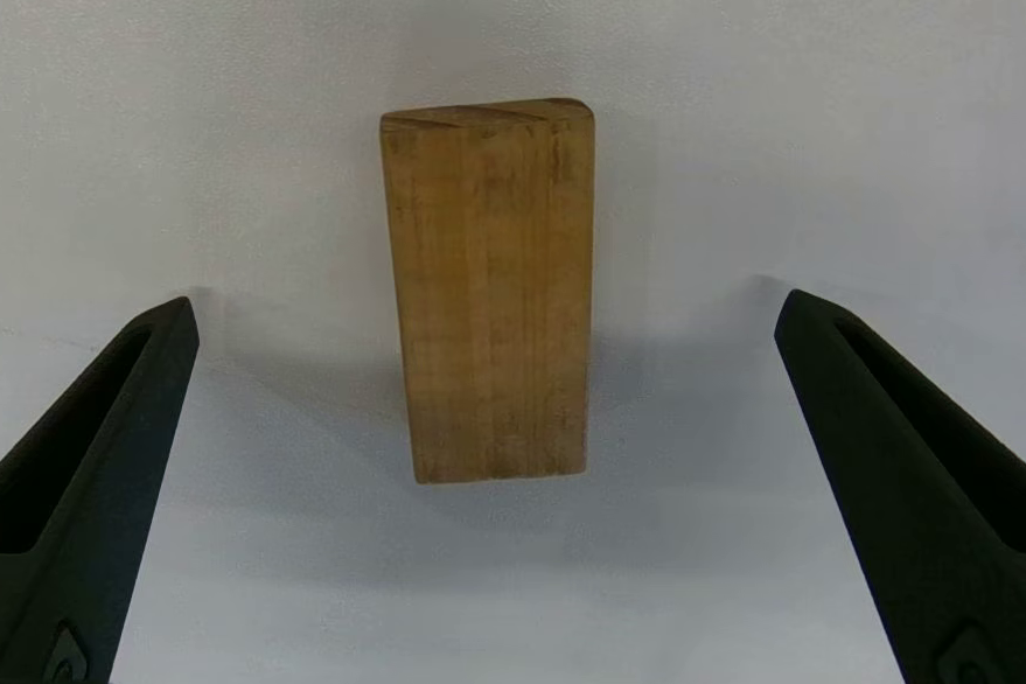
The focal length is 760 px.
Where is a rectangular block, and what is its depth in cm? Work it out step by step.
Position in the image: (488, 288)
Opposite edges: (396, 298), (592, 284)
Size in pixels = √((592 - 396)² + (298 - 284)²) = 196 px
Real size ≈ 3.5 cm
Depth = focal length · real size / size in pixels = 760 · 3.5 / 196 = 13.6 cm
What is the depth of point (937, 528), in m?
0.083
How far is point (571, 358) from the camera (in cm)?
14.3
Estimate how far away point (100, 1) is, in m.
0.138
